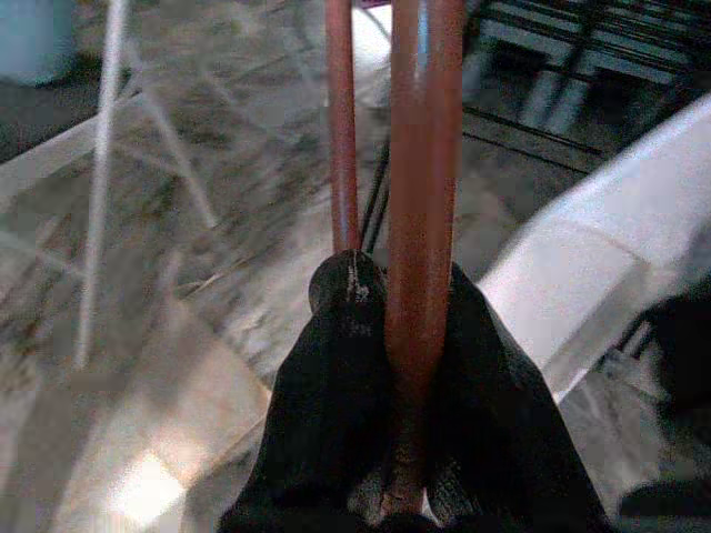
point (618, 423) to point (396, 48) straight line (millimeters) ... 983
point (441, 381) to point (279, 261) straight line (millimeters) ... 923
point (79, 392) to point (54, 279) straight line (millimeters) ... 256
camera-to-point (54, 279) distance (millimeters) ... 880
